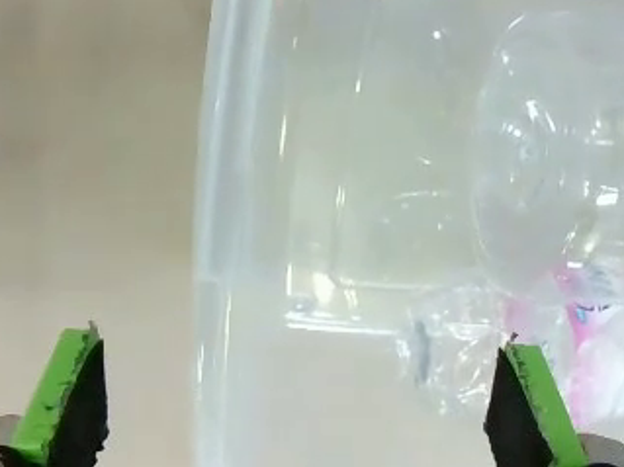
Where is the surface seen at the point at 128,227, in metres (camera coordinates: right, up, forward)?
(-0.092, 0.002, 0.349)

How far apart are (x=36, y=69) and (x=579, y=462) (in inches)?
11.15

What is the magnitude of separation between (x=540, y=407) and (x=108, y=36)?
0.825 ft

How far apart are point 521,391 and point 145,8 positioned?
23.9cm

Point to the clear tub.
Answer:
[417,192]

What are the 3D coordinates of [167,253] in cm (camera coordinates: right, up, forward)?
(-7.4, -1.0, 35.9)

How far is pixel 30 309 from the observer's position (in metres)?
0.37

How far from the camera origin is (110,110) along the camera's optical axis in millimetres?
319

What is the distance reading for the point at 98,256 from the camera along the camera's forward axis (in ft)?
1.16

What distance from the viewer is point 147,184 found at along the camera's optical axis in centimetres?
33.9

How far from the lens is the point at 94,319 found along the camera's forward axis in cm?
37.3

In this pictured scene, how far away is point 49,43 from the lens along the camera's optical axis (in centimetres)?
29.9

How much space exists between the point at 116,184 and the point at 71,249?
45 millimetres

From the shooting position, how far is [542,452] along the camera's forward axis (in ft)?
0.39

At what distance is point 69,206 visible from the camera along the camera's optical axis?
33.9 centimetres
